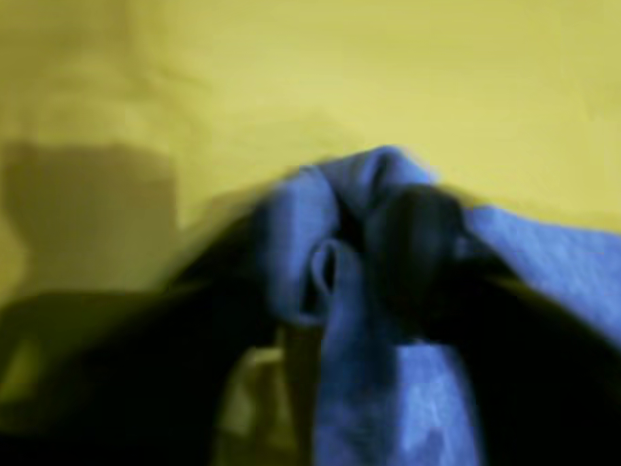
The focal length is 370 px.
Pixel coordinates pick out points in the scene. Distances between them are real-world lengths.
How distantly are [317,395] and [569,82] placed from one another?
0.200m

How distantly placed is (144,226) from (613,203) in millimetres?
218

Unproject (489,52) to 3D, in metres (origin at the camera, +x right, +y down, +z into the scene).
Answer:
(0.087, -0.088, 0.172)

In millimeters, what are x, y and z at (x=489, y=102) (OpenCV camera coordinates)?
(84, -61, 166)

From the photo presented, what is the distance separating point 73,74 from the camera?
12.7 centimetres

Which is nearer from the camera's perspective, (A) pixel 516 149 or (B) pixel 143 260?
(B) pixel 143 260

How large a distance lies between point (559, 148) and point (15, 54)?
221mm

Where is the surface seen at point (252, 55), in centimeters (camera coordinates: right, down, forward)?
(-2.1, -6.7, 14.3)

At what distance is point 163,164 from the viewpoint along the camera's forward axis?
0.420 ft

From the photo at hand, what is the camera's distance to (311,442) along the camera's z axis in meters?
0.113

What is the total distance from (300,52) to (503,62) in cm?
10.2

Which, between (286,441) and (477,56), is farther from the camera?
(477,56)

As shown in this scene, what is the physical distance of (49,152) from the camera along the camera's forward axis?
12.2cm

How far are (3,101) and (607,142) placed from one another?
0.260 m

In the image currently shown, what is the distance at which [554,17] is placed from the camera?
0.189m

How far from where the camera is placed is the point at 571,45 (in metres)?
0.188

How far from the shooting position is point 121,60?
131mm

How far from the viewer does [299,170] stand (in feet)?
0.444

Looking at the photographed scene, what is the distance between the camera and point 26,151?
0.396ft

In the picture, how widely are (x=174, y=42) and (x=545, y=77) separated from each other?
17.3cm
